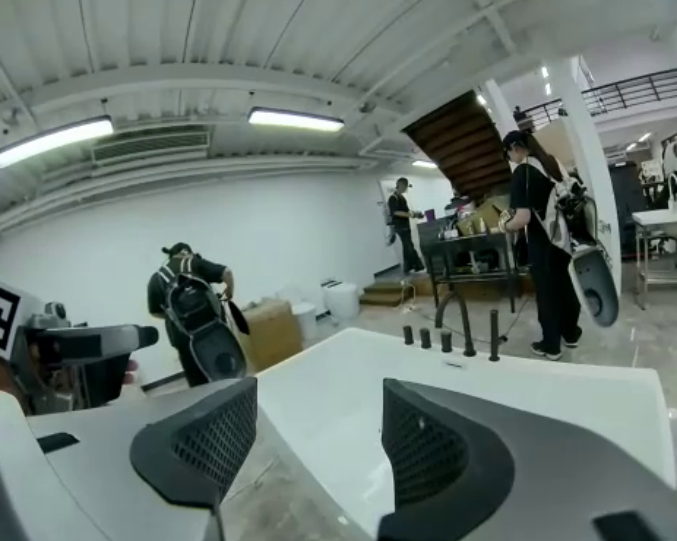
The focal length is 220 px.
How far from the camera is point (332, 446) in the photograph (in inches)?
20.87

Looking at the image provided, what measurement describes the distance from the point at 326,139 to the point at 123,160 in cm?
289.2

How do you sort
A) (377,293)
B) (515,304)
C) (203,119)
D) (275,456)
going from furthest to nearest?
(377,293) > (515,304) > (203,119) > (275,456)

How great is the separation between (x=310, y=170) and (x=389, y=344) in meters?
3.265

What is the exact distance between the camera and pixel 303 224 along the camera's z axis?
356.5 cm

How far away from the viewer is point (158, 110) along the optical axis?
143.3cm

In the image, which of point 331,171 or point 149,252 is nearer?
point 149,252

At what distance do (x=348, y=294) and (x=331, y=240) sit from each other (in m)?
1.116

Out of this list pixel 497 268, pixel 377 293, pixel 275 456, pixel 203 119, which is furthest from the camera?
pixel 377 293

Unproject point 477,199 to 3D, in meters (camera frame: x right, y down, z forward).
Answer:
(2.773, -1.396, 3.960)

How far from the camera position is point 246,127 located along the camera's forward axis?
2353 millimetres

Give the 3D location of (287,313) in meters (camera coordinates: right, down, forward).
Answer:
(-0.568, 0.486, 2.384)

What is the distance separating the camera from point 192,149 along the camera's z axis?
6.541ft

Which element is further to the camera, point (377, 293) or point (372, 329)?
point (377, 293)

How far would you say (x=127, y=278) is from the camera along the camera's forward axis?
203.8cm

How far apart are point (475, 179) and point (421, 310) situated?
2919 millimetres

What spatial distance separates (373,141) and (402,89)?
99.9cm

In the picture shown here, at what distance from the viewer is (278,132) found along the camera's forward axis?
8.915 ft

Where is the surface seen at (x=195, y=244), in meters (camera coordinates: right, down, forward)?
(-1.909, -0.353, 2.570)

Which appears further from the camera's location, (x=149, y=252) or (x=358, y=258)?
(x=358, y=258)

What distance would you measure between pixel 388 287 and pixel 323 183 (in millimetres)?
2178

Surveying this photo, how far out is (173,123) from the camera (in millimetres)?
1504

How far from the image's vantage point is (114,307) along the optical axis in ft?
6.260
